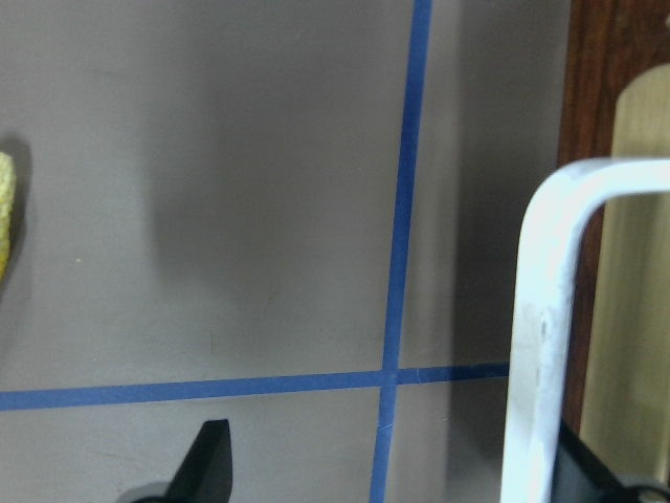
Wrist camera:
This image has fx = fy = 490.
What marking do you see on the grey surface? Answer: Straight blue lines cross each other on it.
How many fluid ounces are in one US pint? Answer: 16 fluid ounces
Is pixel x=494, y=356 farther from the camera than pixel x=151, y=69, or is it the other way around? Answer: pixel x=494, y=356
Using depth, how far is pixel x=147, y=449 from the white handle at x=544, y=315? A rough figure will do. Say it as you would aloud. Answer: twenty-two centimetres
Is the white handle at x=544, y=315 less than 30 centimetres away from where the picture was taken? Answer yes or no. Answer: yes
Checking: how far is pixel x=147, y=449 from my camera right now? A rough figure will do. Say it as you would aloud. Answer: twenty-six centimetres
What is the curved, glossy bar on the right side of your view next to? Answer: It is next to a dark brown edge with a beige panel.
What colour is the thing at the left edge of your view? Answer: It is yellow.
